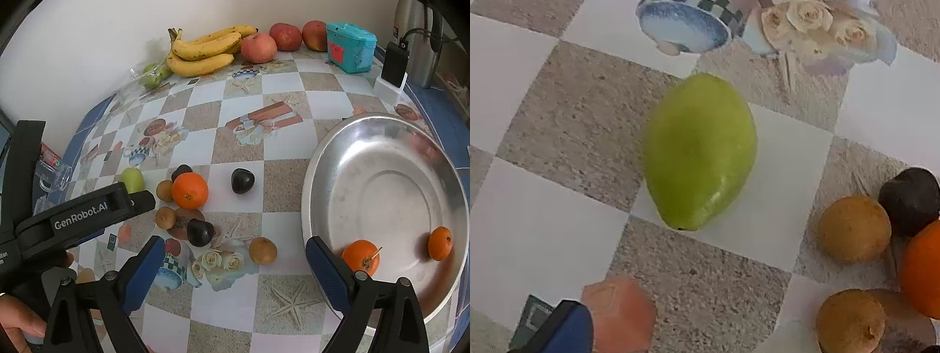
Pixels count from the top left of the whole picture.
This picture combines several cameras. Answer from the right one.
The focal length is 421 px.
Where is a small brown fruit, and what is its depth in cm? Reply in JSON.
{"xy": [855, 230], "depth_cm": 14.6}
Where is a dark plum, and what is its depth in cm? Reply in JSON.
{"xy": [909, 202], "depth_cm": 15.4}
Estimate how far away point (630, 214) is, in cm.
15.5
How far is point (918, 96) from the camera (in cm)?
19.0
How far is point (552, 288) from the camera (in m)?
0.142
